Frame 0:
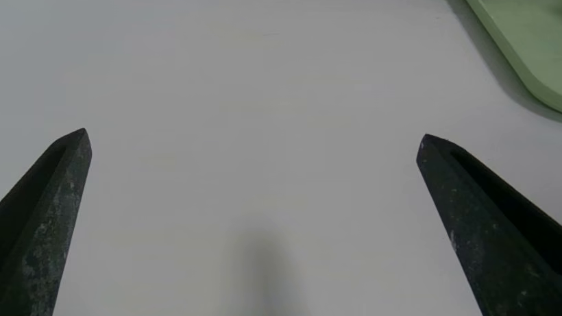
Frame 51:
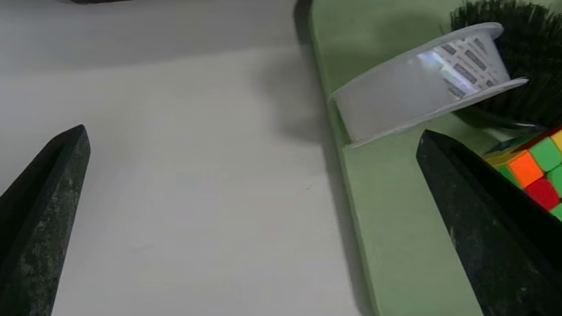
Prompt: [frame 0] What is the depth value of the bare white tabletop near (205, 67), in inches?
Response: About 10.8 inches.

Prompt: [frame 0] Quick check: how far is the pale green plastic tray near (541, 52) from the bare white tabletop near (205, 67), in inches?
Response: Looks like 8.5 inches.

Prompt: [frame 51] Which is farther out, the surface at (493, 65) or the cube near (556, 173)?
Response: The cube near (556, 173), by depth.

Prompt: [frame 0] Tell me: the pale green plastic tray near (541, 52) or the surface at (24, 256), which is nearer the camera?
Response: Should be the surface at (24, 256).

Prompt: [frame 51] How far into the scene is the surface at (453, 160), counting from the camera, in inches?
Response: Maybe 4.4 inches.

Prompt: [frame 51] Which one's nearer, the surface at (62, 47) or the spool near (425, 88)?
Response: The spool near (425, 88) sits closer.

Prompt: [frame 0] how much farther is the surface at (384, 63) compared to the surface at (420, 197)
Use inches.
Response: By about 2.8 inches.

